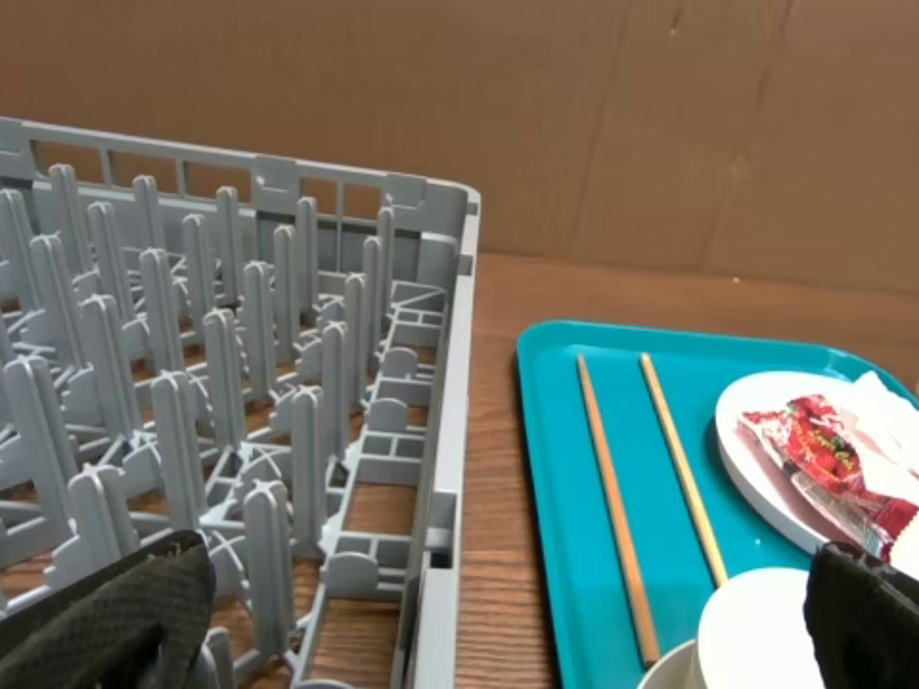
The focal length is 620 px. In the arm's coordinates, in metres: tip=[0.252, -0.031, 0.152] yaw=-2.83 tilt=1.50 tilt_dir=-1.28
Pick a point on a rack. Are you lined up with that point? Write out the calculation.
Rack: pixel (186, 383)
Spot straight below the gripper: below the image
Offset right in the image ~ -0.113 m
Offset up in the image ~ 0.130 m
Image right, in the arm's axes = (cos(yaw), sin(yaw)) = (cos(-2.83), sin(-2.83)) = (-0.952, -0.307)
Image up, in the arm's axes = (-sin(yaw), cos(yaw)) = (0.307, -0.952)
Move = offset right * image right + offset up * image up = -0.113 * (-0.952, -0.307) + 0.130 * (0.307, -0.952) = (0.147, -0.089) m
New position = tip + move = (0.252, -0.031) + (0.147, -0.089) = (0.399, -0.120) m
Distance to move = sqrt(0.147**2 + (-0.089)**2) = 0.172 m
Lined up (within 0.02 m)? 0.172 >= 0.02, so no
